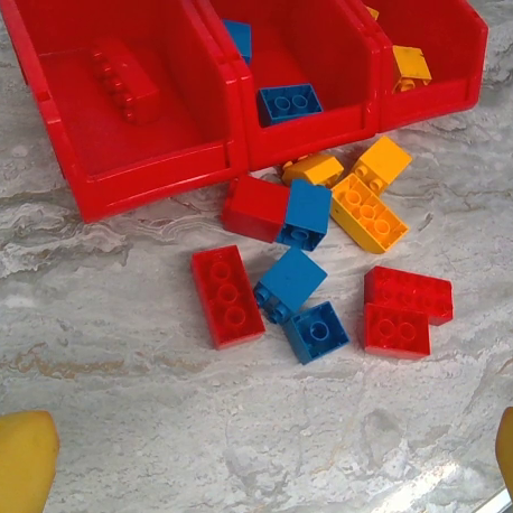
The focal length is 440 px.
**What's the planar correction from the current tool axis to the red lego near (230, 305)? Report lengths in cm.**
In gripper coordinates, pointing the fingers straight at the red lego near (230, 305) calls for a shift of 2.8 cm left and 7.3 cm down.

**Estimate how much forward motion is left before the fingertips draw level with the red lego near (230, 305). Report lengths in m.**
Around 0.180 m to go.

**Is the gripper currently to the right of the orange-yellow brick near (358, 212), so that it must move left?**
No

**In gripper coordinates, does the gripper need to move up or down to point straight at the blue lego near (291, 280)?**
To aim directly at the blue lego near (291, 280), the end effector must shift, in its own frame, down.

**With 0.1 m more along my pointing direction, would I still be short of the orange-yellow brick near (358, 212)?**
Yes

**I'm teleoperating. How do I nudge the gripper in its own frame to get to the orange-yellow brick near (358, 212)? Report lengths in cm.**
It's 6.6 cm right, 3.5 cm down and 26.0 cm forward in the gripper's frame.

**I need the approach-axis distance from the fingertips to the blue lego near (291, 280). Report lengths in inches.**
7.6 in forward.

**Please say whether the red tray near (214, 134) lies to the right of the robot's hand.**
No

